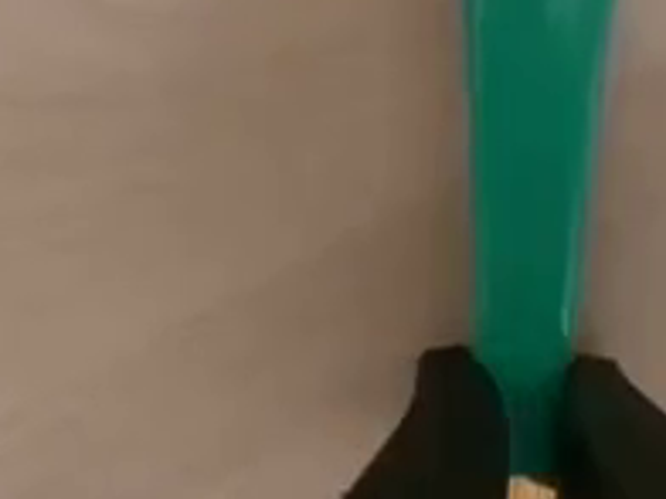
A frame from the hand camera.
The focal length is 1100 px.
distance from camera to point (x=297, y=347)? Tell me briefly. Depth: 3.2 in.
Could you check if point (x=399, y=300) is closer to the camera than 4.5 in? Answer yes or no. Yes
Compute the depth of point (x=355, y=422) in camera coordinates. Tell me briefly. About 3.3 in from the camera.
What distance separates point (x=623, y=249) from the camera? Tell me briefly. Depth: 3.1 in.
